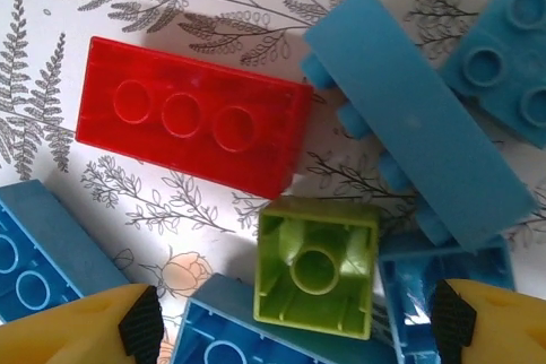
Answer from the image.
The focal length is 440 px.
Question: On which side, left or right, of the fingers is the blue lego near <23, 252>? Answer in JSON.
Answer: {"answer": "left"}

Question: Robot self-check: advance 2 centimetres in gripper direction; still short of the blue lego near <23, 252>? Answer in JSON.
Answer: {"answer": true}

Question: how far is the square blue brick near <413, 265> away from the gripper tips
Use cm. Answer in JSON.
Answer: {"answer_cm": 4.1}

